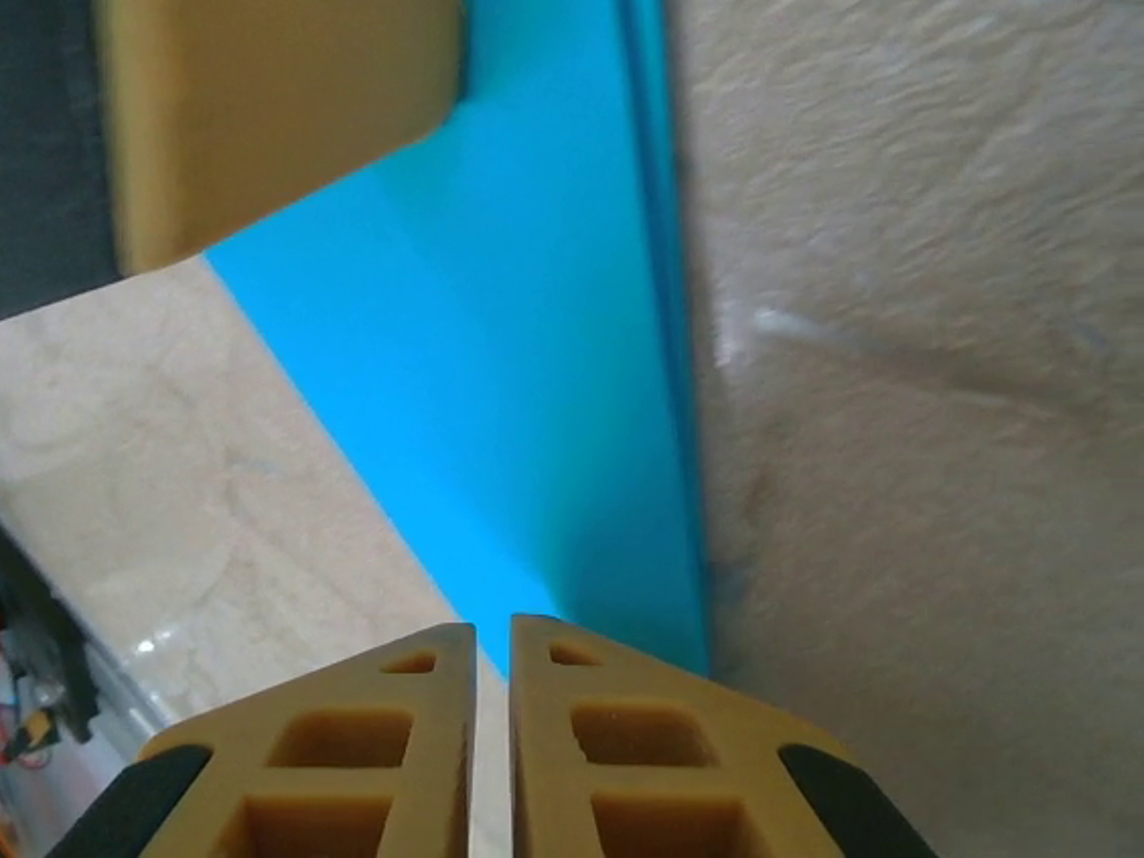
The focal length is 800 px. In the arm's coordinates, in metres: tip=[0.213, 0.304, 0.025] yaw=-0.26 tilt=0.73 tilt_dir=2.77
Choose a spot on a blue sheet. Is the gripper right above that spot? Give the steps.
Blue sheet: pixel (469, 305)
Spot straight below the gripper: (564, 600)
Error right in the image ~ -0.015 m
Error up in the image ~ 0.036 m
Image right, in the arm's axes = (cos(yaw), sin(yaw)) = (cos(-0.26), sin(-0.26)) = (0.966, -0.257)
Image up, in the arm's axes = (-sin(yaw), cos(yaw)) = (0.257, 0.966)
Move = error right * image right + error up * image up = -0.015 * (0.966, -0.257) + 0.036 * (0.257, 0.966) = (-0.005, 0.039) m
Goal = tip + move = (0.213, 0.304) + (-0.005, 0.039) = (0.208, 0.343) m
Length of the move = sqrt((-0.005)**2 + 0.039**2) = 0.039 m
Lined up (within 0.02 m)? 0.039 >= 0.02, so no
